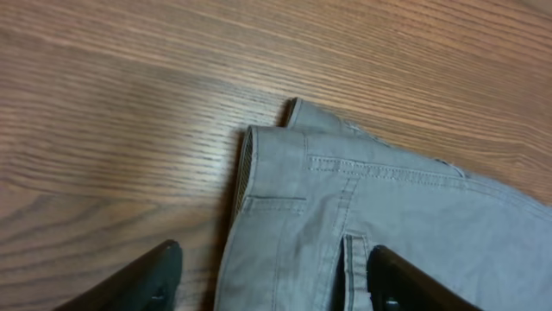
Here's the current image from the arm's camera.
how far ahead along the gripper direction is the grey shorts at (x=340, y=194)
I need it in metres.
0.100 metres
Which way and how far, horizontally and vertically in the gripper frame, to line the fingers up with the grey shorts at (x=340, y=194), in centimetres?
4.6 centimetres right and 4.2 centimetres down
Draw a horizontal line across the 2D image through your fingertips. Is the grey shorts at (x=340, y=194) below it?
no
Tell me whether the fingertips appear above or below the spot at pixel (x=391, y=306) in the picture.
above
